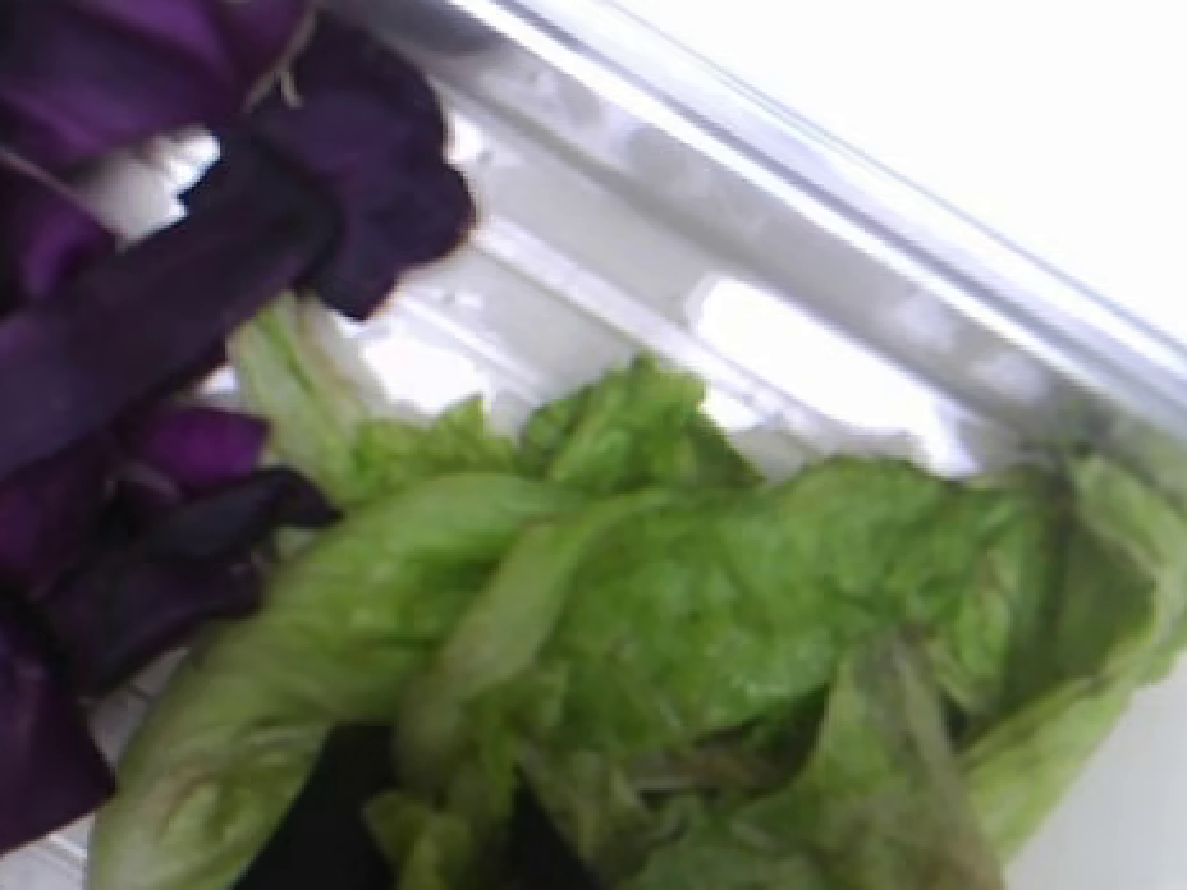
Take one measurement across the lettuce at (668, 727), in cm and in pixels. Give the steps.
True span ≈ 8.5 cm
Opposite edges: (205, 652), (1064, 792)
Span in the image = √((1064 - 205)² + (792 - 652)²) = 870 px
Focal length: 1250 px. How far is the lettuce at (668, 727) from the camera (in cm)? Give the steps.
Depth = focal length × true span / span in the image = 1250 × 8.5 / 870 = 12.2 cm
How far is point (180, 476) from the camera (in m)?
0.126
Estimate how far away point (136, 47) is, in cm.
11.9
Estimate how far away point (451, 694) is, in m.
0.106
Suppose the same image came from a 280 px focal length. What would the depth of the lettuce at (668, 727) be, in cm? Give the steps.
Depth = focal length × true span / span in the image = 280 × 8.5 / 870 = 2.7 cm
